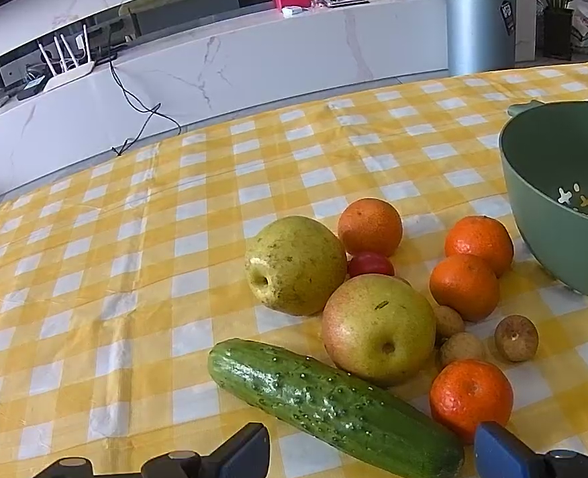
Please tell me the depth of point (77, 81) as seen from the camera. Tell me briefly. Along the camera's viewing axis, point (77, 81) is 1.63 meters out.
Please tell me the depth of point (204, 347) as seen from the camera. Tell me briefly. Along the camera's viewing axis, point (204, 347) is 0.34 meters out.
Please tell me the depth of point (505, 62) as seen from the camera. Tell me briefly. Along the camera's viewing axis, point (505, 62) is 1.59 meters out.
